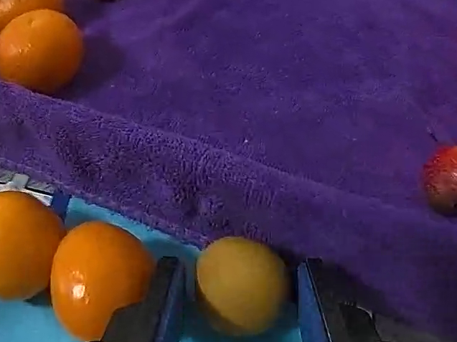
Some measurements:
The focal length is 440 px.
Q: Judging by the image, how wide do you think the yellow fruit at <243, 285> is in centimeters? Reply in plain English.
A: Maybe 2.5 centimeters.
Q: Camera-to-yellow fruit at <243, 285> range in centimeters? Reply in plain English.
A: I'd say 10.8 centimeters.
